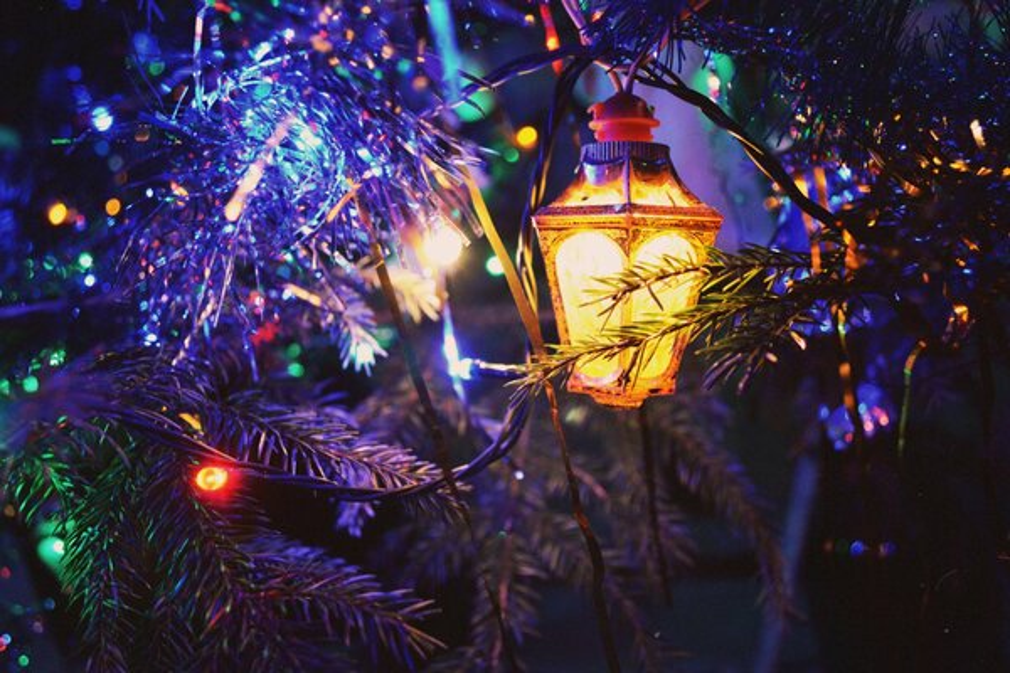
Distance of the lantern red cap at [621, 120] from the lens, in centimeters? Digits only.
26.7
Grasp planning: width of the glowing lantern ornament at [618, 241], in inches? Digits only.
1.4
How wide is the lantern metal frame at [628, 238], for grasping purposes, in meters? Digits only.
0.037
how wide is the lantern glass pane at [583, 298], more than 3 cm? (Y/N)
N
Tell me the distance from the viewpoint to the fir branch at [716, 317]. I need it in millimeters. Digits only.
258
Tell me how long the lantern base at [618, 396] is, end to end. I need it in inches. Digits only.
0.9
